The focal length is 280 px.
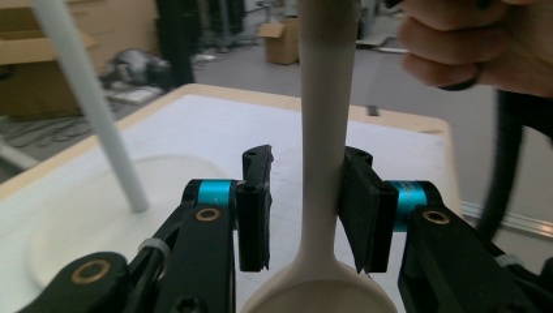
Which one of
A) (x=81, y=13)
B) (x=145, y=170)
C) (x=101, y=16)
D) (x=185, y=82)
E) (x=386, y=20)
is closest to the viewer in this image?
(x=145, y=170)

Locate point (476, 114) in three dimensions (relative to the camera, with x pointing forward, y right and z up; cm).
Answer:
(204.7, 145.8, 31.0)

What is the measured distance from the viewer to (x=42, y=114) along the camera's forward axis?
6.678 ft

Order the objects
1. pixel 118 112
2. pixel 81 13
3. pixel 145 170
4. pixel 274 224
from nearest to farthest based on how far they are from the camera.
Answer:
pixel 274 224
pixel 145 170
pixel 118 112
pixel 81 13

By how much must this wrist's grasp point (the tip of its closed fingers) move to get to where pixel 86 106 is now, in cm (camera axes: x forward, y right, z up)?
(12.3, -16.9, 5.0)

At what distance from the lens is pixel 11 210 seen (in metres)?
0.335

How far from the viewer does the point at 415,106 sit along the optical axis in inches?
85.57

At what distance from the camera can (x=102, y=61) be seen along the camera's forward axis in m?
2.593

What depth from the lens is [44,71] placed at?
1.866 meters

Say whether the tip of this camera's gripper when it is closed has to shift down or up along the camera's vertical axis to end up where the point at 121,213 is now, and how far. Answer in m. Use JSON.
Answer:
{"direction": "down", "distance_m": 0.055}

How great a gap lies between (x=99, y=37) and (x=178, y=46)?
1703mm

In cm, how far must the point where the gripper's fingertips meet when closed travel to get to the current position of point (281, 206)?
22.0

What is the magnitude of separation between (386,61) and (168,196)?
3.268 meters

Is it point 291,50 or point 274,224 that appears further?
point 291,50

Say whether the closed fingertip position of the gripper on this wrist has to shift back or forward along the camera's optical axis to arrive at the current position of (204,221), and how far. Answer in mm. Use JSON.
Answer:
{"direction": "back", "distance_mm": 45}

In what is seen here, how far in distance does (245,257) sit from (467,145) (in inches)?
78.99

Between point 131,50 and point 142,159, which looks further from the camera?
point 131,50

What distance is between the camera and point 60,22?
20.0cm

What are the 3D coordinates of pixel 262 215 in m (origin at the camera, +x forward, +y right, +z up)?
(0.079, -0.004, -0.017)

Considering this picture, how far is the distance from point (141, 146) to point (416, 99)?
231.7cm

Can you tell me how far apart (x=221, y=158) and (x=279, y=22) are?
9.037 ft

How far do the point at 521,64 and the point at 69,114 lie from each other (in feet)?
8.380

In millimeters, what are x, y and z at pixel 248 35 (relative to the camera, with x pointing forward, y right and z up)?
(3966, -396, 1696)

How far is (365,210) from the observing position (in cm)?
7.8

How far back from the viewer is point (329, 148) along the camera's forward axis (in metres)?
0.087

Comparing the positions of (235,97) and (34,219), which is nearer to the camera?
(34,219)

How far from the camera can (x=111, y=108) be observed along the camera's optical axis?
84.69 inches
